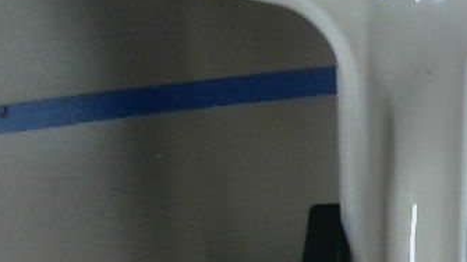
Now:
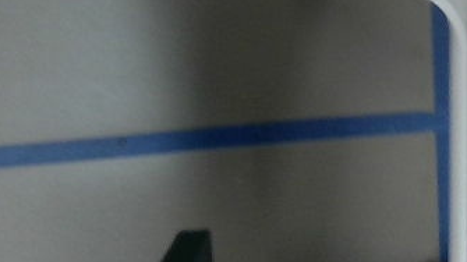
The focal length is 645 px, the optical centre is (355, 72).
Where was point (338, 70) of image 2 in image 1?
out of view
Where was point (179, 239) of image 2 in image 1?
on the gripper
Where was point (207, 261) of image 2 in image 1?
on the gripper
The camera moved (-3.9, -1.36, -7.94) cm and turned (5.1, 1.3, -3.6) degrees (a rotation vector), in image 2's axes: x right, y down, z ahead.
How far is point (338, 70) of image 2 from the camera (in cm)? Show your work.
Same point in image 1: out of view, so can't triangulate
Depth by eye ≈ 27.7 cm
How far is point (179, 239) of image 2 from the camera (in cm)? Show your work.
Same point in image 1: it moves with the camera, so can't triangulate
Depth by eye ≈ 13.1 cm
